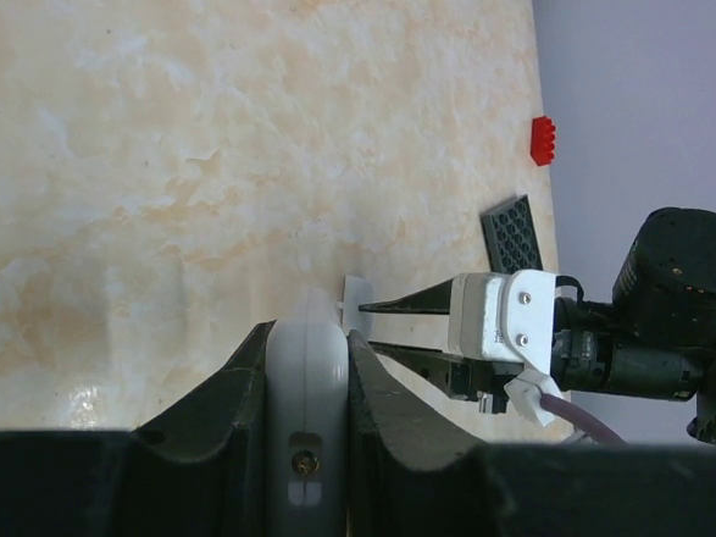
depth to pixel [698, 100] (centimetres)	77.9
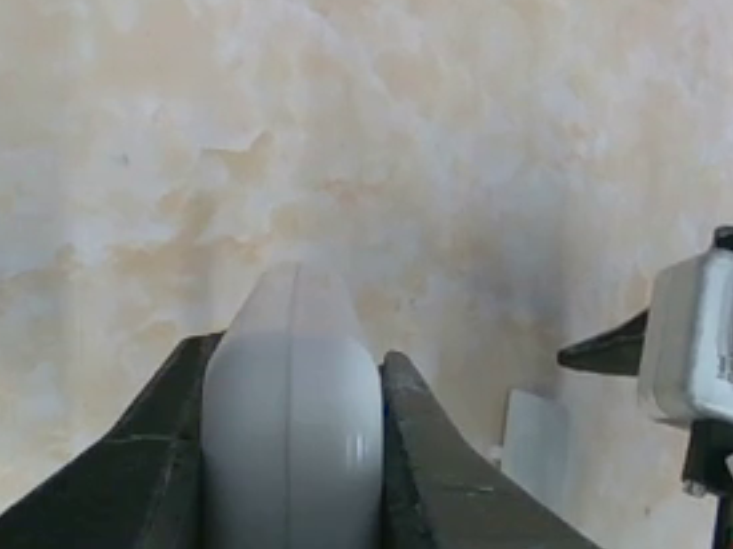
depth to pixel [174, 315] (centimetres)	33.4
